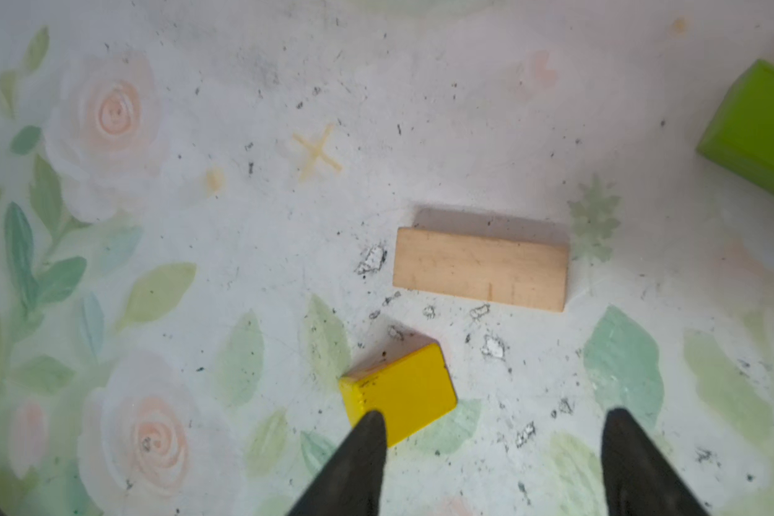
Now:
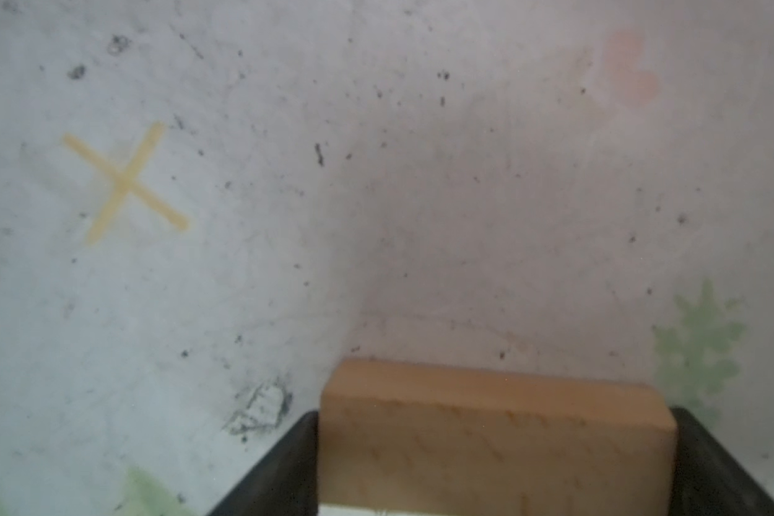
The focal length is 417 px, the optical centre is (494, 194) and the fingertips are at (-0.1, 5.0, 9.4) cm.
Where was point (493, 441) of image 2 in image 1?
[475, 254]
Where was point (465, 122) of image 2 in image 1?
[465, 105]
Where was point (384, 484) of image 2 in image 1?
[423, 276]
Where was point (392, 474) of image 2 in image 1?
[427, 270]
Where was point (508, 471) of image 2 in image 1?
[482, 270]
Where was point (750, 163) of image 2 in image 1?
[611, 108]
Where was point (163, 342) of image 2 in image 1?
[329, 228]
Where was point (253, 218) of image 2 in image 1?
[370, 163]
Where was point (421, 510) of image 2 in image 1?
[440, 291]
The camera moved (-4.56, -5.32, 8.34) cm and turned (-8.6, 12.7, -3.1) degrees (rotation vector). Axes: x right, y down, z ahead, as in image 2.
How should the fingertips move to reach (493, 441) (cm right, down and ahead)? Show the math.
In image 1: (475, 254)
Lens distortion: small
Without the rotation = (475, 254) rotated by (8.6, -12.7, 3.1) degrees = (379, 188)
Parallax in y = 188 - 441 = -253 px
Pixels from centre = 188 - 194 = -6 px
Depth = (focal length * move down - pixels from centre * move ahead) / parallax = (417 * (-5.32) - (-6) * 8.34) / (-253) = (-2218.44 - (-50.04)) / (-253) = -2168.4 / (-253) = 8.6 cm
Right of the camera ~ 0.0 cm
Down from the camera ~ 4.7 cm
Offset = (right, down, depth) - fingertips = (0.0, 4.7, 8.6) - (-0.1, 5.0, 9.4) = (0.1, -0.3, -0.8) cm
Between the fingers? yes
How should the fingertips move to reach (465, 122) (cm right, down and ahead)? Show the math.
In image 1: (465, 105)
Lens distortion: small, but non-square pixels can throw off triangulation
Depth by eye ~ 9.5 cm
Right of the camera ~ -0.6 cm
Down from the camera ~ -1.5 cm
Offset = (right, down, depth) - fingertips = (-0.6, -1.5, 9.5) - (-0.1, 5.0, 9.4) = (-0.5, -6.5, 0.1) cm
Between the fingers? no
